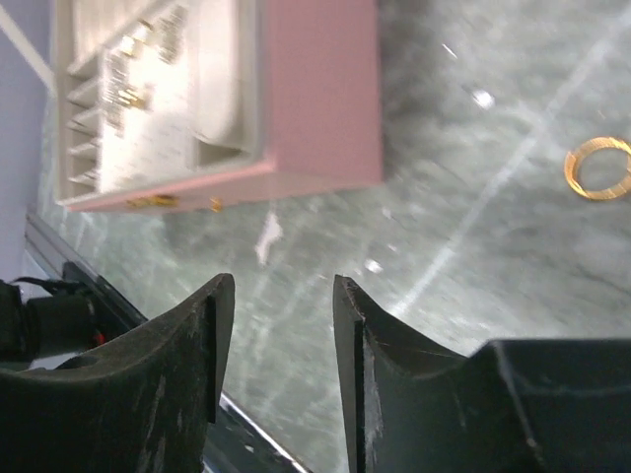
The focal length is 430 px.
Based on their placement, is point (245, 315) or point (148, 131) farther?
point (245, 315)

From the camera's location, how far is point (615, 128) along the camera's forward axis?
157mm

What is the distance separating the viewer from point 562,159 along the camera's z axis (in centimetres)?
16.8

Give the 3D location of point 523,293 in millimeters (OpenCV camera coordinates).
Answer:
(85, 23, 178)

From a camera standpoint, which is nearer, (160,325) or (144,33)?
(160,325)

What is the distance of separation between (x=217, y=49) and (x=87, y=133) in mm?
191

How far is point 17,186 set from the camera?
2.016 feet

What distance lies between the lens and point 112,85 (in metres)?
0.259

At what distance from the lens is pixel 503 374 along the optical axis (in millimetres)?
35

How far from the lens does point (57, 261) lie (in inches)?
21.69

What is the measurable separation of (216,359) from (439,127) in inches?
5.71

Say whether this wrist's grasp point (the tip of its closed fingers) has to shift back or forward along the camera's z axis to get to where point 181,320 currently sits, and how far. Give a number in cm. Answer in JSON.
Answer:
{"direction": "back", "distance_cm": 4.9}

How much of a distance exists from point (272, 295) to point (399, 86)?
5.81 inches

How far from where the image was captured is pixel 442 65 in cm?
20.0

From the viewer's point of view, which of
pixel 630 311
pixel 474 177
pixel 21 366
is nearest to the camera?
pixel 630 311

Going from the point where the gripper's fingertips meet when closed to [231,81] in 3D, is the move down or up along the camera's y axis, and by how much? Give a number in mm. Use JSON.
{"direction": "up", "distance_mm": 79}

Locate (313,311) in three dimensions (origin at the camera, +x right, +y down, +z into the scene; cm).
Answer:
(-0.2, 4.5, 25.5)

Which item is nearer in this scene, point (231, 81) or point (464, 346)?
point (231, 81)

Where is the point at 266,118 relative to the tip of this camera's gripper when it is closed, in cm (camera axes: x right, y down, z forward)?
(-0.7, -6.3, 1.3)

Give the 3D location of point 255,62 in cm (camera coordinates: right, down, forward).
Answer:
(-2.3, -6.6, 16.0)

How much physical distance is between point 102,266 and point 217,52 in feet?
1.194

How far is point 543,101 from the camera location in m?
0.172

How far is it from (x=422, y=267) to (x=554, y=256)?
57mm

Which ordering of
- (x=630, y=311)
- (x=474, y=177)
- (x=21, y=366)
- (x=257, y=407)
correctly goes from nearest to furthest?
(x=630, y=311)
(x=474, y=177)
(x=257, y=407)
(x=21, y=366)

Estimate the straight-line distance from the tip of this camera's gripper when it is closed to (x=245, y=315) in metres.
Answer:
0.157

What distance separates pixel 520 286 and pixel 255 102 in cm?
12.9

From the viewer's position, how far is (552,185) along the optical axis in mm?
170
